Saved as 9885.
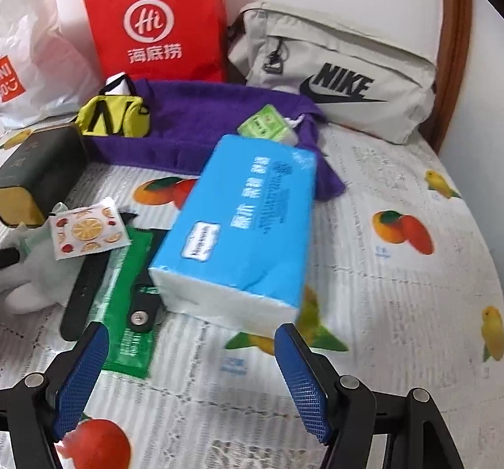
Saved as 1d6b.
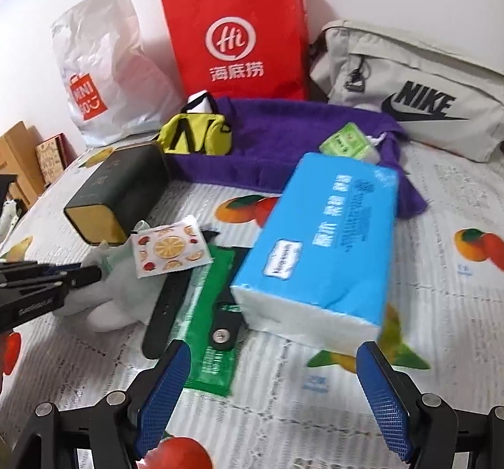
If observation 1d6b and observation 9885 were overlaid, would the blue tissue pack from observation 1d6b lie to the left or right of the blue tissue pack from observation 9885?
Right.
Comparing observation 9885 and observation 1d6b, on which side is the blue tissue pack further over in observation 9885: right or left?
Left.
